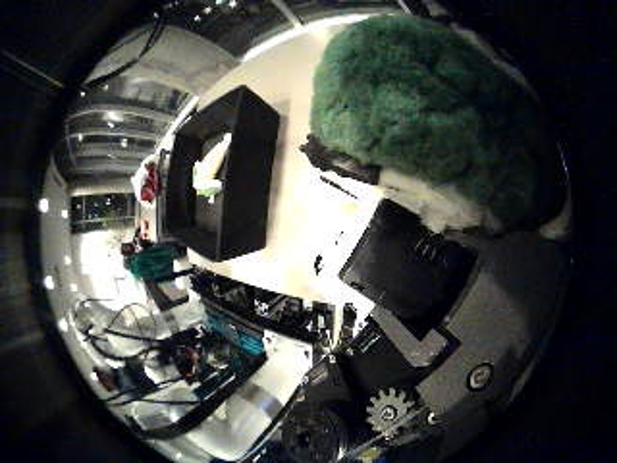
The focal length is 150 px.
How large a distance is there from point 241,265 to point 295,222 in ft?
0.77

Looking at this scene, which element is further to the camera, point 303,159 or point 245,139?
point 303,159

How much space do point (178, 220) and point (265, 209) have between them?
0.41 m

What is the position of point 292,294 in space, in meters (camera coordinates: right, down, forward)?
(-0.035, 0.166, 0.347)

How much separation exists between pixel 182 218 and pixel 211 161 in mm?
270

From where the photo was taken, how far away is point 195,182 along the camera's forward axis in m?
0.41

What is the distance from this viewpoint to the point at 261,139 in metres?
0.28

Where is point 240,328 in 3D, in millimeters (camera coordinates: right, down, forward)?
(-208, 318, 376)

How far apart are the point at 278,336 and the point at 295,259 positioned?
19.9 centimetres

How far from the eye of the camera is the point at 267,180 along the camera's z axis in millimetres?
331

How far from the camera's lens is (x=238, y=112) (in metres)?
0.21

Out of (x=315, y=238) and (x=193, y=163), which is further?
(x=193, y=163)

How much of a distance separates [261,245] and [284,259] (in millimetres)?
67

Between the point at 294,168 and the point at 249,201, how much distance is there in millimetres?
124

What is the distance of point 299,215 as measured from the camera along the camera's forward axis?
1.053ft

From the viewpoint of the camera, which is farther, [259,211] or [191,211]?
[191,211]

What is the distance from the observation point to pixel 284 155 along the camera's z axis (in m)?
0.33

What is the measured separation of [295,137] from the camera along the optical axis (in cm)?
31.0

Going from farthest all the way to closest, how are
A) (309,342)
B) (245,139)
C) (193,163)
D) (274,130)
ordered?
(193,163), (274,130), (309,342), (245,139)

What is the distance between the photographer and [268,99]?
1.101 feet

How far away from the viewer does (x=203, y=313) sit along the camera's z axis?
45.8 centimetres

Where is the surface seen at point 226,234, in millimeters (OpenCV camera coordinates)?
(-149, 11, 252)

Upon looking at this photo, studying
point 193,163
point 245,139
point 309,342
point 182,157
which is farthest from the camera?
point 193,163
